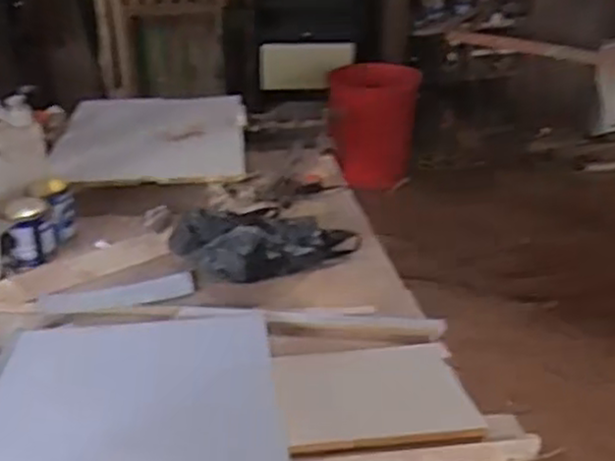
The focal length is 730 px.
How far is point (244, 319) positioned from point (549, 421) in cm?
157.5

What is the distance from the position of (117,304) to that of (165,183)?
0.513 metres

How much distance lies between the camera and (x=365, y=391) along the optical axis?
3.905 feet

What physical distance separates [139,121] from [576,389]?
1733mm

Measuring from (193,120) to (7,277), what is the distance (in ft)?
2.967

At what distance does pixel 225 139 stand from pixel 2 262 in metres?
0.812

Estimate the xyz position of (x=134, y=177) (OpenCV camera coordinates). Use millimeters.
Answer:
(-473, -145, 1960)

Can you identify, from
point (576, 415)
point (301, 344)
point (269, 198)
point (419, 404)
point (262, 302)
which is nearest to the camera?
point (419, 404)

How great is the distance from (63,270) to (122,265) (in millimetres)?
140

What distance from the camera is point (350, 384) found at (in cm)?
121.0

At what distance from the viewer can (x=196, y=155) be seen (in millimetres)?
2094

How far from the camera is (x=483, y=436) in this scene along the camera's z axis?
1.099 meters

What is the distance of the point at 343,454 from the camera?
103.9 cm

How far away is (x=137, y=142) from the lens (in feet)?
6.998

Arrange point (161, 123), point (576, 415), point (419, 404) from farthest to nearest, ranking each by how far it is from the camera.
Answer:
point (576, 415) → point (161, 123) → point (419, 404)

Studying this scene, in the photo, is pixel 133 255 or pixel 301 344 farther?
pixel 133 255

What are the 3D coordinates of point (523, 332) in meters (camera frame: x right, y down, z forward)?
(0.770, 0.366, 2.650)

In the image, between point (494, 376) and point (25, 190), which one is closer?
point (25, 190)

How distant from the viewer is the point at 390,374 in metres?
1.245

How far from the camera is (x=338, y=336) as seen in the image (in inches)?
53.91

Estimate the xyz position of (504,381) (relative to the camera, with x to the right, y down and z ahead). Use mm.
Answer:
(709, 546, 2661)

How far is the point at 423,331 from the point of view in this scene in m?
1.401

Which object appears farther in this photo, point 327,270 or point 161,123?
point 161,123
